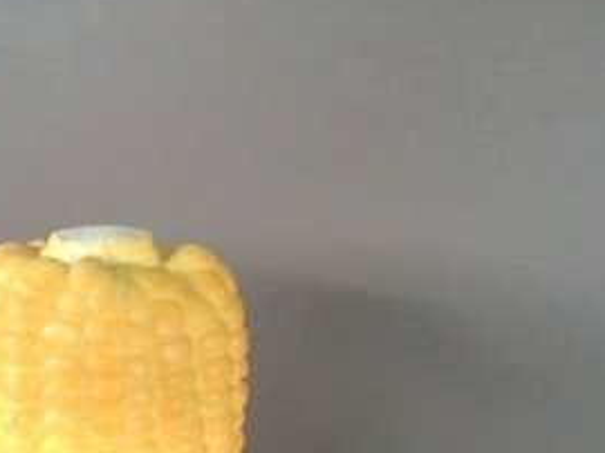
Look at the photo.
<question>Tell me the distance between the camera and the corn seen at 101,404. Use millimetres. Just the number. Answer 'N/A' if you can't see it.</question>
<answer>132</answer>
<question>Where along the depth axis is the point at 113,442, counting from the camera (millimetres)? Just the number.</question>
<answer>132</answer>
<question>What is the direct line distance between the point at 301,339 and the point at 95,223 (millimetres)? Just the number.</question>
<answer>79</answer>
